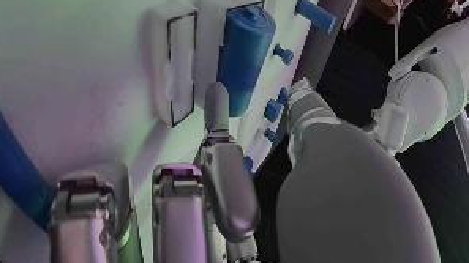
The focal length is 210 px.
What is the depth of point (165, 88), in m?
0.104
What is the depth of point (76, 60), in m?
0.062
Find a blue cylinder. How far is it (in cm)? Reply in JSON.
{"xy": [245, 49], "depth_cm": 11.5}
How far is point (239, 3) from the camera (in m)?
0.109
